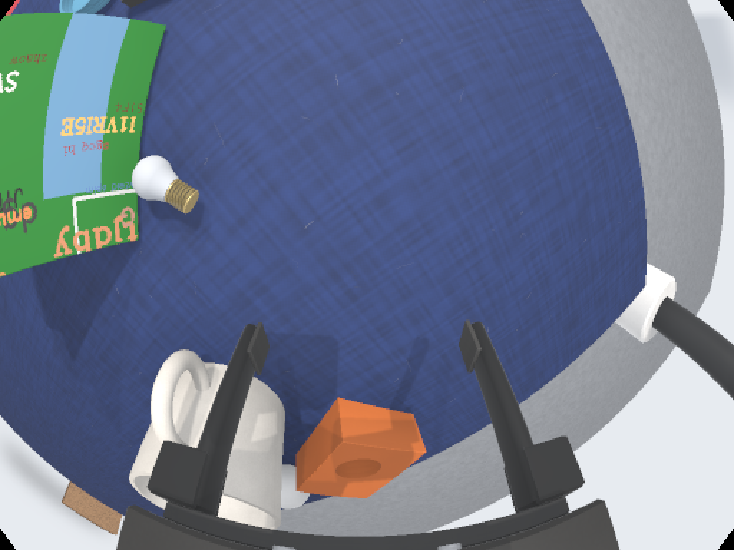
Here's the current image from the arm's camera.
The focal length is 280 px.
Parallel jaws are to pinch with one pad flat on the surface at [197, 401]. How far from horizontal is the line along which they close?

0 degrees

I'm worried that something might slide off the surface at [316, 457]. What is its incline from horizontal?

89 degrees

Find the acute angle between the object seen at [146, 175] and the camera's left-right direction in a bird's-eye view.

36 degrees

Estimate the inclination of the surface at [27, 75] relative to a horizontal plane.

52 degrees

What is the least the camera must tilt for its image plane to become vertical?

65 degrees

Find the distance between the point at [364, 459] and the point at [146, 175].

22.3 cm

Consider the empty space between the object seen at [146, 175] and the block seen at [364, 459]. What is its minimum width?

14.2 cm

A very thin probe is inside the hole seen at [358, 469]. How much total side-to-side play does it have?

3.2 cm

